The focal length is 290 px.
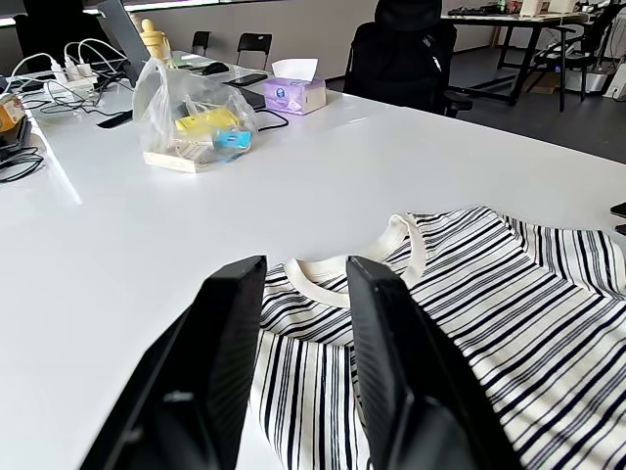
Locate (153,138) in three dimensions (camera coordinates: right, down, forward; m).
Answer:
(-0.240, -0.168, 0.441)

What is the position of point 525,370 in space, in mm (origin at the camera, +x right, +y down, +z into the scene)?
(150, 84, 211)

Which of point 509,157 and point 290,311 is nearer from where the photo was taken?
point 290,311

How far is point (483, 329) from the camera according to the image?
23.5 centimetres

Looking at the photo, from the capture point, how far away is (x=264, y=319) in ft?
0.804

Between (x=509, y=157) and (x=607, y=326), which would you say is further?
(x=509, y=157)

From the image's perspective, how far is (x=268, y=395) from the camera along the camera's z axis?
19.5cm

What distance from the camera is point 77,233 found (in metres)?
0.359

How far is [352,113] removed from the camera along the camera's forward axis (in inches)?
27.07

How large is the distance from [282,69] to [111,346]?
0.723 metres

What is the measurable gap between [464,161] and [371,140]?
0.168 metres

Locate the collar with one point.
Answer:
[341, 263]

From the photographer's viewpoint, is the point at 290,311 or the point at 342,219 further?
the point at 342,219

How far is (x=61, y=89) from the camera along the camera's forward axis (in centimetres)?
92.9

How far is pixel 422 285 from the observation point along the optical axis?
27.1cm

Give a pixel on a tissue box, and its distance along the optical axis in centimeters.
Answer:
(293, 89), 67.2 centimeters

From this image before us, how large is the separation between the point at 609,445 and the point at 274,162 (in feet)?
1.601

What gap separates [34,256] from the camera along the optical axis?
330mm

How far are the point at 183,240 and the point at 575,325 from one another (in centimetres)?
38.3
